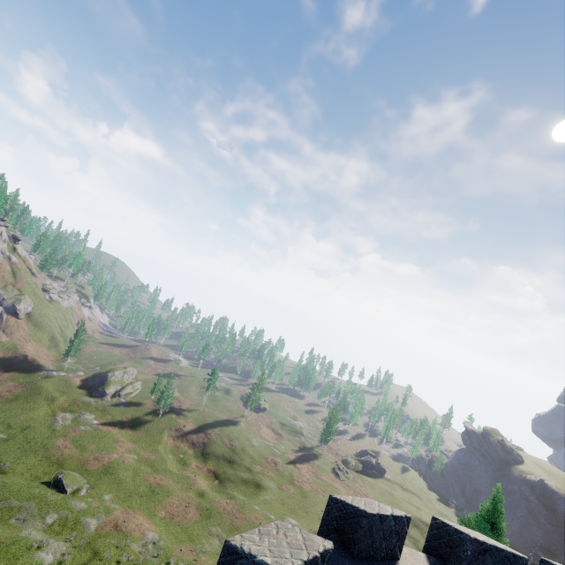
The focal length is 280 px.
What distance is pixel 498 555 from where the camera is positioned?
6.31 meters

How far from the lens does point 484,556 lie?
6309 mm

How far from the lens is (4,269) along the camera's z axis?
7594cm

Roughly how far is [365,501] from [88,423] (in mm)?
66712

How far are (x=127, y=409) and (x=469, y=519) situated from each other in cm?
6804

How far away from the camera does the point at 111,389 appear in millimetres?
67812

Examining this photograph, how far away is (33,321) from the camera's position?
77875 mm

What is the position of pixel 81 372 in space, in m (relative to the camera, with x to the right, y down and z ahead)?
(-51.94, 23.17, 73.06)

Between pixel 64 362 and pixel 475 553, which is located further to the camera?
pixel 64 362

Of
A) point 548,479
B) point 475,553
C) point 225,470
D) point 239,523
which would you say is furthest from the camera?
point 548,479

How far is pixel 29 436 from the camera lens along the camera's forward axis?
46.1 m

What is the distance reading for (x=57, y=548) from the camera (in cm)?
2706

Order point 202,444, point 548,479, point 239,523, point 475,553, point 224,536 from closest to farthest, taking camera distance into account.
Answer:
point 475,553
point 224,536
point 239,523
point 202,444
point 548,479

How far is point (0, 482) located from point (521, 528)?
105 m

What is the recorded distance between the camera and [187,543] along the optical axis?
3578 cm

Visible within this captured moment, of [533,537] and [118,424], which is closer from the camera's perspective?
[118,424]

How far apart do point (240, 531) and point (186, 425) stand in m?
32.0

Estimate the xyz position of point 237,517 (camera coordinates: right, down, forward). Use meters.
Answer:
(-7.08, 36.62, 43.97)

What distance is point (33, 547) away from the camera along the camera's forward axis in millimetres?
26141

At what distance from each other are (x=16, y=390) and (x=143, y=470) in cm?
3239

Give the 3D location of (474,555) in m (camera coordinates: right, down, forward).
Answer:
(4.29, 6.11, 6.31)

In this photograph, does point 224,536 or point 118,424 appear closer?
point 224,536

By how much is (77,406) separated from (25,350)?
23.0 metres
